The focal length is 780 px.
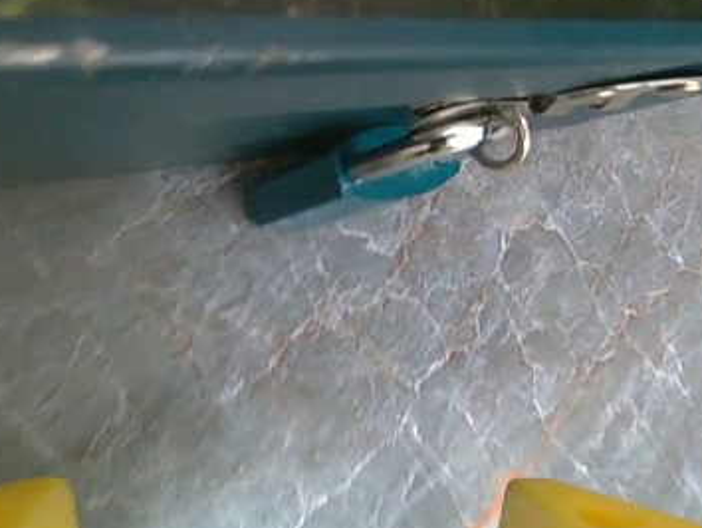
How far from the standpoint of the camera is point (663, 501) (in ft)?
0.635

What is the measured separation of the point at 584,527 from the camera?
0.265ft

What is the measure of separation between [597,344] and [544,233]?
3.0cm

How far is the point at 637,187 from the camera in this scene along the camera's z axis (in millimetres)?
195

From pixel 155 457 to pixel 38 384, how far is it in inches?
0.84

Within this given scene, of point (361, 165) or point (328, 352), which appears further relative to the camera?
point (328, 352)

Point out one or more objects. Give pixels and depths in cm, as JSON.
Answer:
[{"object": "teal padlock", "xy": [326, 187], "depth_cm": 11.2}]

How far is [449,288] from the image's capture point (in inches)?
6.10

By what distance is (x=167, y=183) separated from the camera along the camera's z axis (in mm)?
119

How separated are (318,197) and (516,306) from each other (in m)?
0.068

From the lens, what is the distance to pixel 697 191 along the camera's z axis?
21.1 centimetres

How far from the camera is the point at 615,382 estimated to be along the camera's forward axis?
185mm

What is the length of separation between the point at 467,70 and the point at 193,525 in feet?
0.291

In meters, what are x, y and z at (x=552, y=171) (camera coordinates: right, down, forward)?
(0.044, -0.021, 0.176)

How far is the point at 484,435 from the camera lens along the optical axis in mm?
159

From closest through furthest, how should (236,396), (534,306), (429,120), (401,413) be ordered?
1. (429,120)
2. (236,396)
3. (401,413)
4. (534,306)

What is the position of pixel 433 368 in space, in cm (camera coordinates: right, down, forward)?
(1.5, 2.0, 15.1)

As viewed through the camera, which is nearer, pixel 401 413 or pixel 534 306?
pixel 401 413
